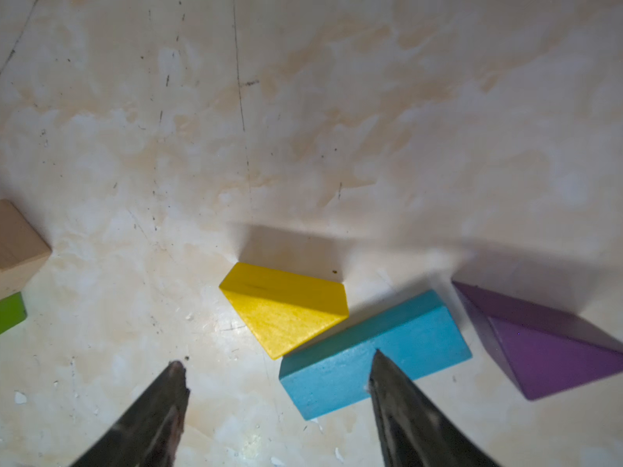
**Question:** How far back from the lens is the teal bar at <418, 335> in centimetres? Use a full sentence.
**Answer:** From where the picture was taken, the teal bar at <418, 335> is about 13.2 cm away.

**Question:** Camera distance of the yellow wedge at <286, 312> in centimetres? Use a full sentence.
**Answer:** The distance between the lens and the yellow wedge at <286, 312> is 11.5 cm.

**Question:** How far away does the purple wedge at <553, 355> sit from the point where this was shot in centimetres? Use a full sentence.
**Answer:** Measured from the camera, the purple wedge at <553, 355> is 11.7 cm away.

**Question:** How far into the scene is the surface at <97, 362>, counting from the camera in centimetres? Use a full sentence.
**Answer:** From where the picture was taken, the surface at <97, 362> is about 16.4 cm away.

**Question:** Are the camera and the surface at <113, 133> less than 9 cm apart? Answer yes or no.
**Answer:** no

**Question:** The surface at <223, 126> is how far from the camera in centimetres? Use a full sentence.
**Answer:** The picture puts the surface at <223, 126> at a depth of 12.6 cm.

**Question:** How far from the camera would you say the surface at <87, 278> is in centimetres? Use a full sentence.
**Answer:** The estimated depth of the surface at <87, 278> from the camera is 14.9 cm.

